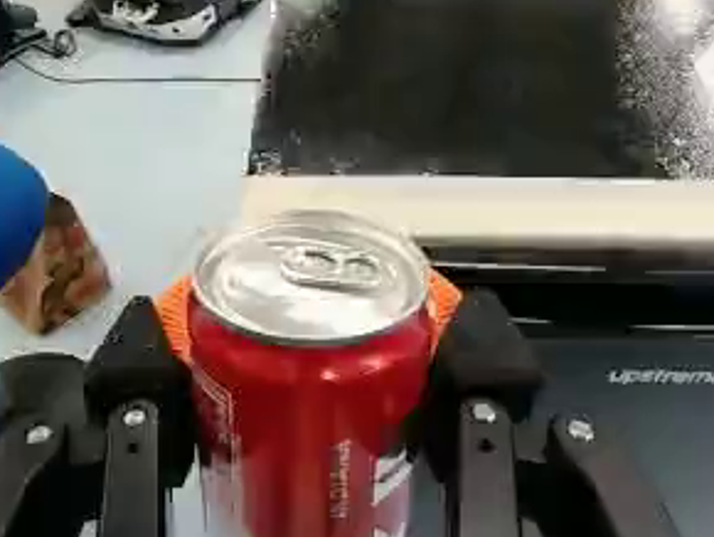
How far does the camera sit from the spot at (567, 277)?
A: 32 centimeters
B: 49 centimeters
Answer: A: 32 centimeters
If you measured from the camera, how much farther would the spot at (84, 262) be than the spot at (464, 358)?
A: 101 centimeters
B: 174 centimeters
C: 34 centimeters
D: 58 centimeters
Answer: A: 101 centimeters
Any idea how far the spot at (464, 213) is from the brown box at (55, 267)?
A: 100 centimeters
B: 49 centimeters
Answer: A: 100 centimeters
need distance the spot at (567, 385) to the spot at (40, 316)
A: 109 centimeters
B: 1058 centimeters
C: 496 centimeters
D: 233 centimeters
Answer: A: 109 centimeters
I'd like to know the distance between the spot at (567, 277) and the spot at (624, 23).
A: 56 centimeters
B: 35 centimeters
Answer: B: 35 centimeters
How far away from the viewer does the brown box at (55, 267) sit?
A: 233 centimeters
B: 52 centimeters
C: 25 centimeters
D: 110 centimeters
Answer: D: 110 centimeters
